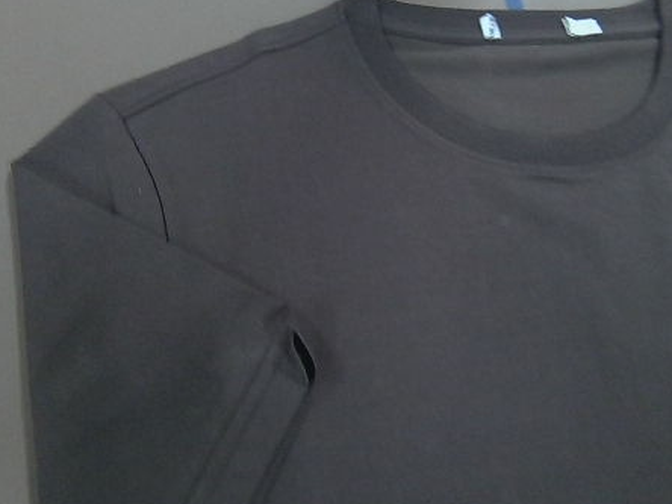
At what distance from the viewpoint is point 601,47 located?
1.294ft

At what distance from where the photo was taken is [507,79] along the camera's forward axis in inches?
14.82

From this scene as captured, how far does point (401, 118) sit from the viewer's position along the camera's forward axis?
0.356 metres

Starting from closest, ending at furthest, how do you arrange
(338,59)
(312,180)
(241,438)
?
(241,438) < (312,180) < (338,59)

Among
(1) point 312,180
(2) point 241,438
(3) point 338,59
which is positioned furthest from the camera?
(3) point 338,59

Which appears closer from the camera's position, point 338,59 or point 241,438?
point 241,438

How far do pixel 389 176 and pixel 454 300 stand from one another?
0.068m

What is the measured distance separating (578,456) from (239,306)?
0.520 feet

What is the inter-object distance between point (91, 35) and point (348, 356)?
0.203 metres

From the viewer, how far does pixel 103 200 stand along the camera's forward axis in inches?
12.42

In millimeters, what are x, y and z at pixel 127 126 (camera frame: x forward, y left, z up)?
(331, 99, 60)

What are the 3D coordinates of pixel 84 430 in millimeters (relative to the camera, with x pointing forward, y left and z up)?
(280, 99, -70)

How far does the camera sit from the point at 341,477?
0.286 metres

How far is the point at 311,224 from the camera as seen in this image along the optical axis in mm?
326

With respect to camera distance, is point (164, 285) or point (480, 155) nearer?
point (164, 285)

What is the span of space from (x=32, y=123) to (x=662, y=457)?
0.320 metres

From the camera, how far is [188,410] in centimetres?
28.9

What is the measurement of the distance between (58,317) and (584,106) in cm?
28.4

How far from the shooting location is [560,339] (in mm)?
324

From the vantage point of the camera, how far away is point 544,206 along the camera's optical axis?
1.148 ft

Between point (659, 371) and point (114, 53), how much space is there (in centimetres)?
30.0

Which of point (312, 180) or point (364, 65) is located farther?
point (364, 65)

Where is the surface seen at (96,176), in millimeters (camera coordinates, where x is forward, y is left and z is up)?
(319, 110, 35)
